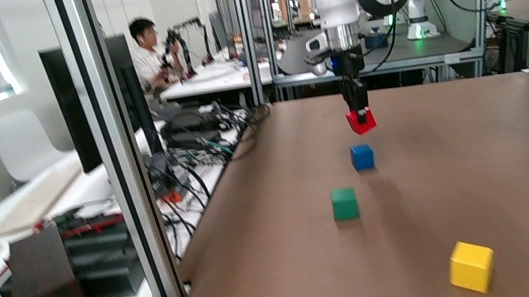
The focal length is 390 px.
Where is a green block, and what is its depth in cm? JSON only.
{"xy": [344, 197], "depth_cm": 81.2}
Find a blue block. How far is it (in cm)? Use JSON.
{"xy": [361, 153], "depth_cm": 99.9}
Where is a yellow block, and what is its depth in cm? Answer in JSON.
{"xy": [471, 262], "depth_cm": 57.6}
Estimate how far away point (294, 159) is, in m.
1.154
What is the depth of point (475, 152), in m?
1.009
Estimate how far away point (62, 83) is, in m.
0.945
